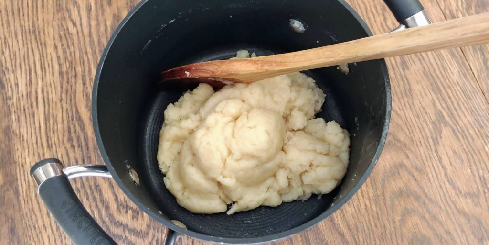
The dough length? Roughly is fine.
About 7 inches.
